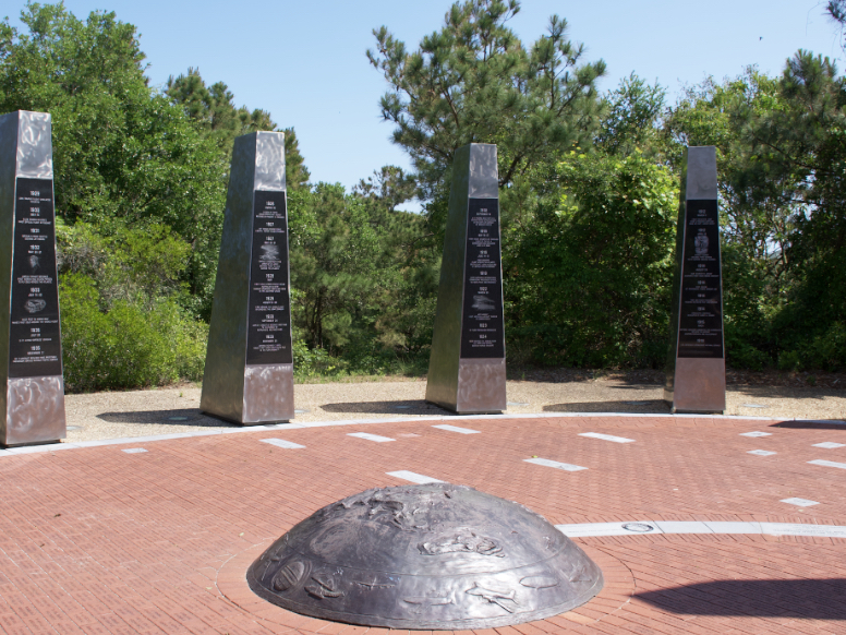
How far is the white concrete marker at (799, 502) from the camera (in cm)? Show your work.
Edge pixels: (780, 500), (819, 502)
True size parallel to the image plane ≈ 33.7 cm
Apparent size = sqrt((819 - 780)^2 + (502 - 500)^2) = 39 px
Focal length ≈ 780 px
Depth = focal length * true size / apparent size = 780 * 33.7 / 39 = 674.0 cm
